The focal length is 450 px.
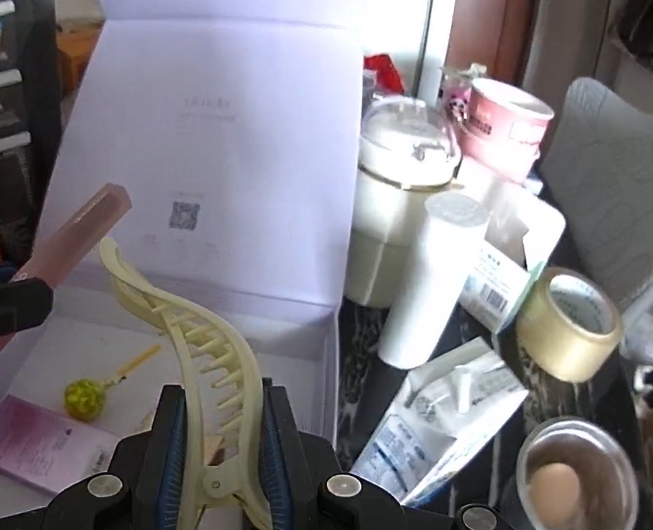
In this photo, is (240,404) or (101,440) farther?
(101,440)

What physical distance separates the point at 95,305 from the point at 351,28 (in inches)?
11.74

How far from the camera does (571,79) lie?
8.353 feet

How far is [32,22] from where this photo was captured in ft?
0.760

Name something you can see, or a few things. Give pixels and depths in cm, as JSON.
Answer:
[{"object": "egg", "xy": [573, 490], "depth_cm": 23.5}, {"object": "stick", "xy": [87, 235], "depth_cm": 16.8}, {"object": "pink card", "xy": [36, 439], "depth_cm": 21.0}, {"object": "milk carton", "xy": [438, 410], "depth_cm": 16.9}, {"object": "yellow-green ball pick", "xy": [84, 396], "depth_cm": 23.6}, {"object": "box", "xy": [306, 367], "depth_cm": 31.6}]

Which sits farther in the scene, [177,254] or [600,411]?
[600,411]

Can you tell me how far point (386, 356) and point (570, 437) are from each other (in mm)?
155

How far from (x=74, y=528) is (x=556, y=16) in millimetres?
3609

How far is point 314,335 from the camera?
12.06 inches

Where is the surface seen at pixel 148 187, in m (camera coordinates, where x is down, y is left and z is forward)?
(-0.055, 0.122, 0.292)

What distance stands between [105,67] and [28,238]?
156mm

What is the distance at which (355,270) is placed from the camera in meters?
0.358

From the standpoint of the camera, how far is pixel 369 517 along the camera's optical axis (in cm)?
7.0

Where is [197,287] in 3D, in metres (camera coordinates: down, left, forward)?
(0.015, 0.085, 0.287)

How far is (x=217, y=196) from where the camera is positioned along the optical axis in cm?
29.5

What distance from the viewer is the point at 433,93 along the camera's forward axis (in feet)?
2.884

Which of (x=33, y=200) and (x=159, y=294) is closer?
(x=159, y=294)

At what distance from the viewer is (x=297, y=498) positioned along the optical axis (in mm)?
75
